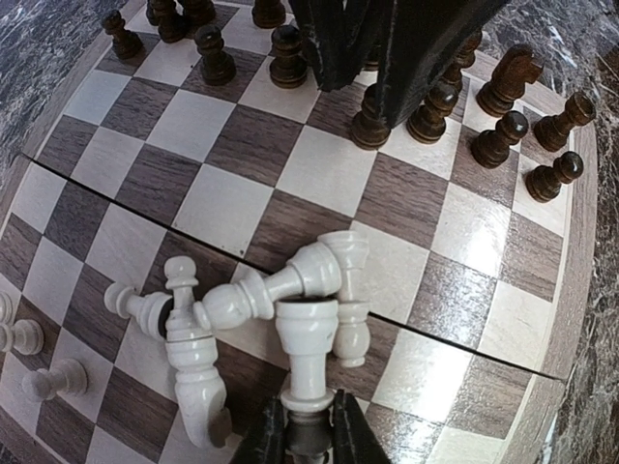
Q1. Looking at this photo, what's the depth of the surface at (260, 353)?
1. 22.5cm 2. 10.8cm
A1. 2

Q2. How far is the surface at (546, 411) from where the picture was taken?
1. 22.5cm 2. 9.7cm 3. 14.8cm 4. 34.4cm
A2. 2

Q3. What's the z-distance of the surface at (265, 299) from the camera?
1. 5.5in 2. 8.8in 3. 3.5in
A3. 3

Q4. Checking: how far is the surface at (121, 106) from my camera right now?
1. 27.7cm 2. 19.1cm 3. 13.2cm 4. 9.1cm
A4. 3

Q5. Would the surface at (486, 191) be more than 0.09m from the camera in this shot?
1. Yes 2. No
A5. 1

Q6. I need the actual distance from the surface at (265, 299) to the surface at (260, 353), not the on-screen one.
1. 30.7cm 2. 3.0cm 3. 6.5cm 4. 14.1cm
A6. 2

